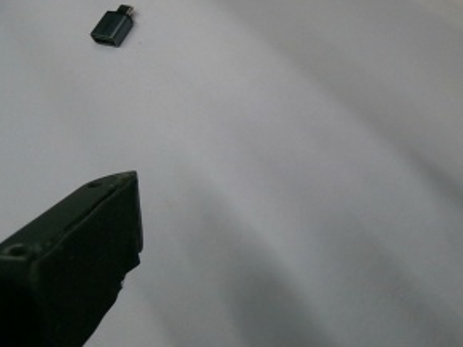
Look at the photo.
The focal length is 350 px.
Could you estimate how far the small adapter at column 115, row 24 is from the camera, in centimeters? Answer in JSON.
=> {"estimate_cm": 17.9}
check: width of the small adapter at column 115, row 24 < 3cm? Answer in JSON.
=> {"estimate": true}
